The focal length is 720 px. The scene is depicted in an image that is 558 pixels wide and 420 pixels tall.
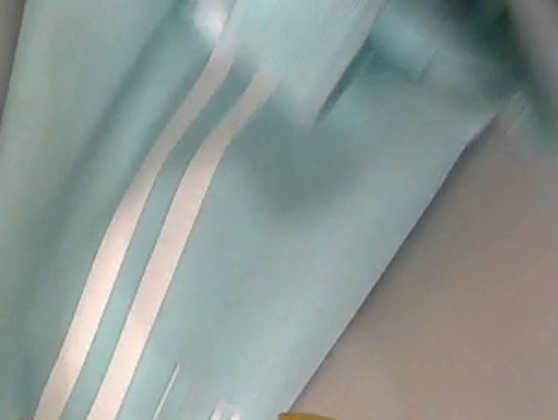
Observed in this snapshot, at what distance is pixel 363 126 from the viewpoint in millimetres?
149

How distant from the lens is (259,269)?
16.0 cm

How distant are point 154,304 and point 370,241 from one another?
5.2cm

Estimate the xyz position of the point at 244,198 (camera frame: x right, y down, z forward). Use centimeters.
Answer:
(-0.8, -0.2, 15.7)

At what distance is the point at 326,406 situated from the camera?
0.17 metres

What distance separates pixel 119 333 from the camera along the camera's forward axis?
0.17 metres

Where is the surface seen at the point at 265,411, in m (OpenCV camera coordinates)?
(-0.004, 0.046, 0.168)

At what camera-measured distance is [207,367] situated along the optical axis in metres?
0.17

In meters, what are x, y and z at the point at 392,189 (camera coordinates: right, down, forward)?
(0.022, -0.004, 0.150)

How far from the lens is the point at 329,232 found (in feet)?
0.51

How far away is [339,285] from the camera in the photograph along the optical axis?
157mm

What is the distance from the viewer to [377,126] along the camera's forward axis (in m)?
0.15

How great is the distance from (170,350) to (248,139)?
54mm

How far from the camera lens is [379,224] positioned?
0.15m
